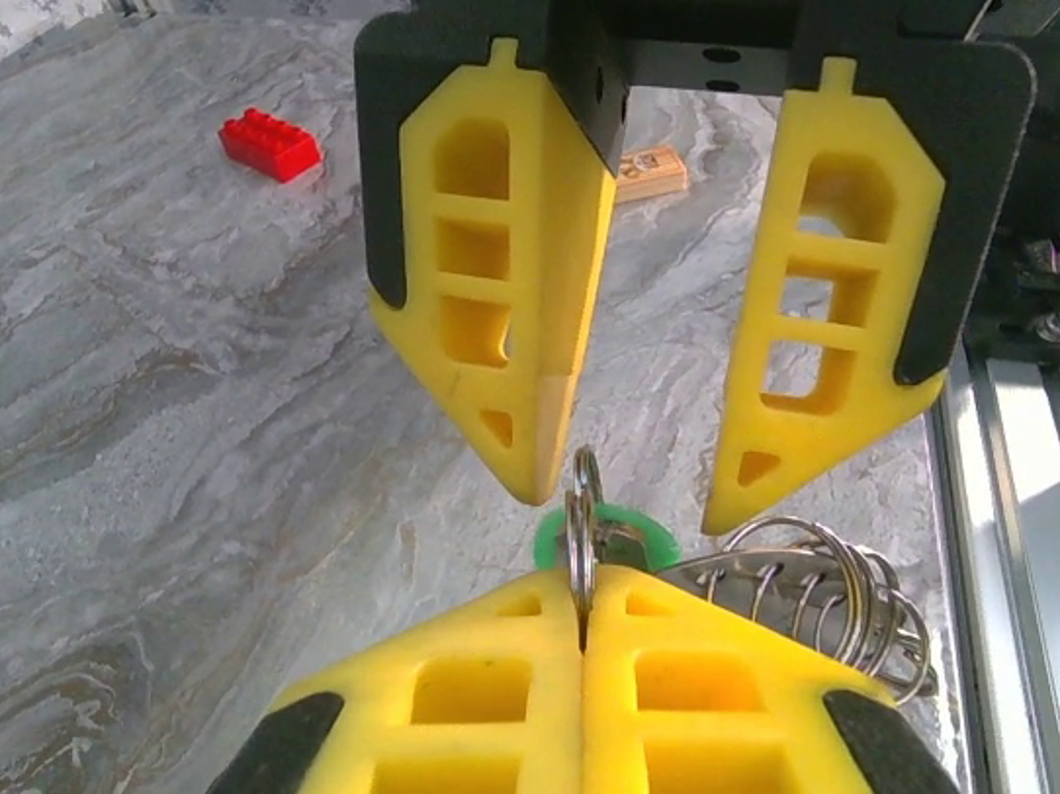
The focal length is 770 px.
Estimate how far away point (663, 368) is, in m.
0.351
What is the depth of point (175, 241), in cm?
44.9
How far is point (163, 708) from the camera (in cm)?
26.0
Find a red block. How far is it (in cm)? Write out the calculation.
Position in the image: (259, 139)
Edge pixels: (258, 169), (281, 121)
Size in the image = sqrt((281 - 258)^2 + (169 - 121)^2) = 53 px
Physical size ≈ 3.4 cm
Distance from the camera = focal length * physical size / size in the image = 770 * 3.4 / 53 = 49.4 cm
